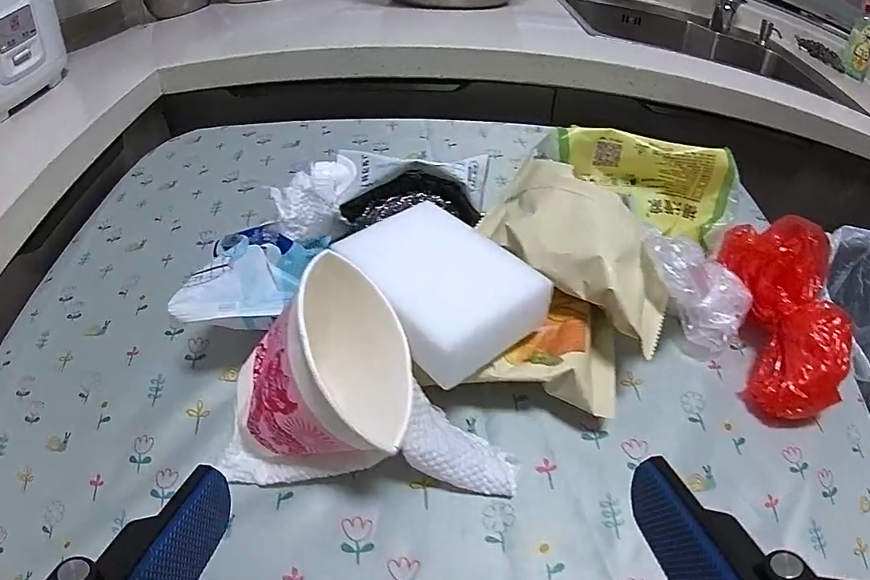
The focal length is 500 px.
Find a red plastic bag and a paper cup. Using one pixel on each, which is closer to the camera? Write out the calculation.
Red plastic bag: pixel (783, 264), depth ≈ 25.9 cm
Paper cup: pixel (333, 361), depth ≈ 19.4 cm
Compare the depths: 19.4 < 25.9
Closer: paper cup
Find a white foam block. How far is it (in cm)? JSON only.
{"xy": [466, 296], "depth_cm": 22.9}
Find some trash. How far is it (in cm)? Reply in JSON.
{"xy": [248, 282], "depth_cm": 25.2}
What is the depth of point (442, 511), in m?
0.23
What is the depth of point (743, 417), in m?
0.25
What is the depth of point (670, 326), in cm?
30.2
